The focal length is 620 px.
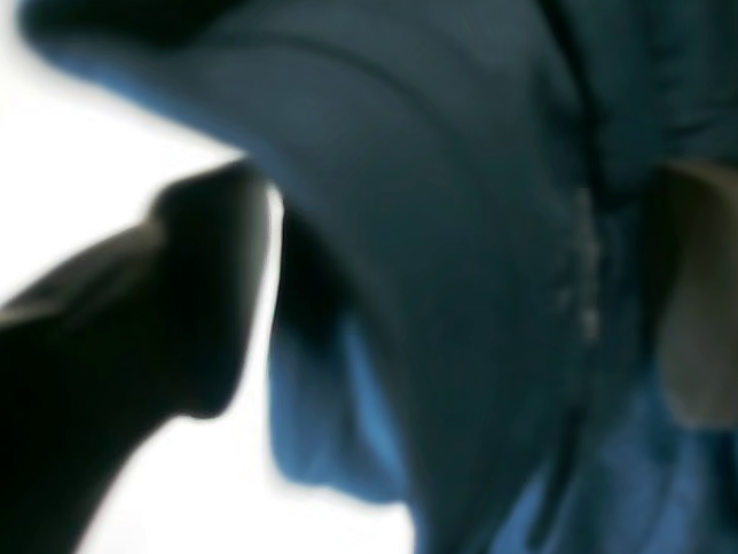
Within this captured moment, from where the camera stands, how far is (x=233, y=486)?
209 mm

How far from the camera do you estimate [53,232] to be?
0.725 ft

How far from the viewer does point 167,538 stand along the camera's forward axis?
0.235 m

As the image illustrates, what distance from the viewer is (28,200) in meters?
0.223

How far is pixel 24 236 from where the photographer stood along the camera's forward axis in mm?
230

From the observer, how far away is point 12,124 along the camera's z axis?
21.6cm
